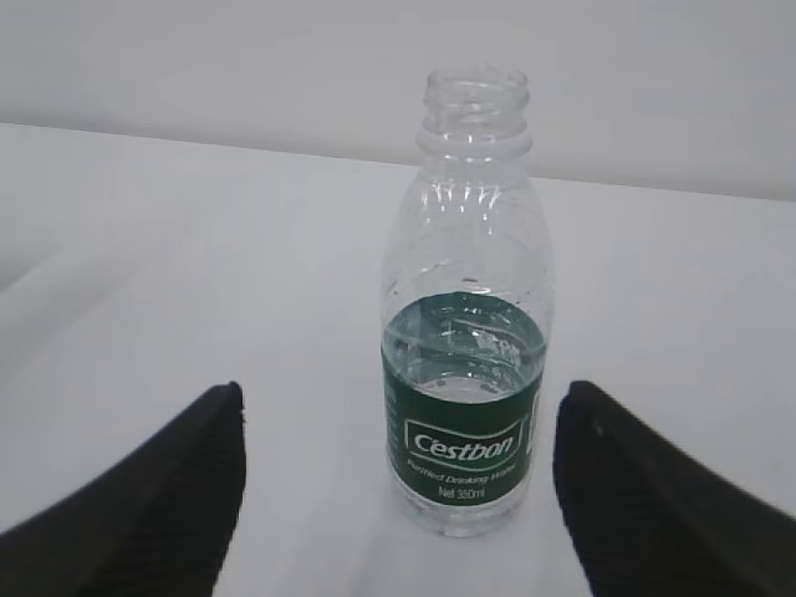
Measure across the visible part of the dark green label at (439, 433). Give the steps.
True size ≈ 5.4 cm
Edge pixels: (387, 428), (531, 444)
Apparent size = sqrt((531 - 387)^2 + (444 - 428)^2) = 145 px
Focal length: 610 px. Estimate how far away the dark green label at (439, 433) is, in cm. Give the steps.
Distance from the camera = focal length * true size / apparent size = 610 * 5.4 / 145 = 22.7 cm
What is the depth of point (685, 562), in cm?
7.1
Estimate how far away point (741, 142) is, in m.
0.46
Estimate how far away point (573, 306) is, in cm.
36.7
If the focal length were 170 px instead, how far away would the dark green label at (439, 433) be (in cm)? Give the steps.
Distance from the camera = focal length * true size / apparent size = 170 * 5.4 / 145 = 6.3 cm
